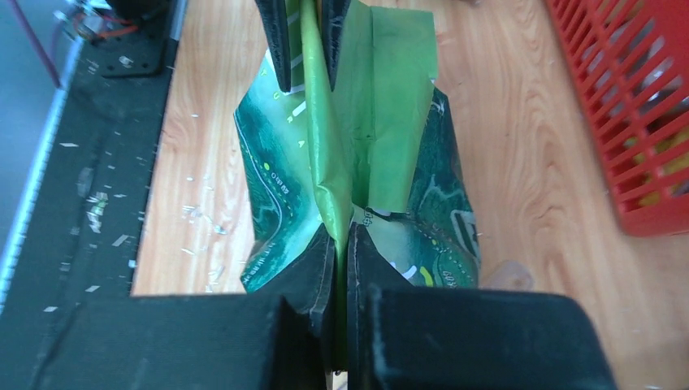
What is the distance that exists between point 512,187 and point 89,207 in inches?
15.54

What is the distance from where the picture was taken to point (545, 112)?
0.32 m

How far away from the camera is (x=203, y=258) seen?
31.0cm

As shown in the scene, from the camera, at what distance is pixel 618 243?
27.9cm

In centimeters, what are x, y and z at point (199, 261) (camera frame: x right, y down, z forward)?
(-12.6, 6.1, 31.0)

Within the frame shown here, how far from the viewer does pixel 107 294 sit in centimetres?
30.6

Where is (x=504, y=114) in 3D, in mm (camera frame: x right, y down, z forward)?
(154, -74, 328)

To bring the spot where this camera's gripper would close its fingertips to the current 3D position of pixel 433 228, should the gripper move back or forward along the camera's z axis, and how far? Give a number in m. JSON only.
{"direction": "forward", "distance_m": 0.036}

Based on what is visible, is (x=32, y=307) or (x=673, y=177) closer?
(x=673, y=177)

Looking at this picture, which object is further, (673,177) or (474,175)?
(474,175)

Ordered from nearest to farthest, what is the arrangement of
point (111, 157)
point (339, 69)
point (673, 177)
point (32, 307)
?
point (339, 69) < point (673, 177) < point (32, 307) < point (111, 157)

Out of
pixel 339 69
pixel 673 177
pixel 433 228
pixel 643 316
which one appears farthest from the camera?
pixel 643 316

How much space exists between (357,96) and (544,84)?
25.5 centimetres

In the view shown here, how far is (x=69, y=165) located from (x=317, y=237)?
13.93 inches

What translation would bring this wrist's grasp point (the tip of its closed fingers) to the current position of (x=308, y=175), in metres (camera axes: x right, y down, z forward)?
(-0.011, -0.027, 0.032)

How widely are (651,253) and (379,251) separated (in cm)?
25.9

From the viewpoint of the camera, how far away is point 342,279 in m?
0.11

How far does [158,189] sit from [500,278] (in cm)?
31.7

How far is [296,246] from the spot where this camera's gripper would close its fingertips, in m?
0.03

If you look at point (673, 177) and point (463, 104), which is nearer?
point (673, 177)

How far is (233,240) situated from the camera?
313 mm

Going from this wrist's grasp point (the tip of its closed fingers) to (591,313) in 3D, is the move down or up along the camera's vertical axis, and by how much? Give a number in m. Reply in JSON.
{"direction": "down", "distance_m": 0.074}

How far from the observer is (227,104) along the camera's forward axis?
36.3 centimetres

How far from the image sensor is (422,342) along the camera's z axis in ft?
0.10

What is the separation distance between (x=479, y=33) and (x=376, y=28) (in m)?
0.23

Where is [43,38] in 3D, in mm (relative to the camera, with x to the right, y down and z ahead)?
(-358, -186, 415)

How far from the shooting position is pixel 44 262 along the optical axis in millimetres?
319
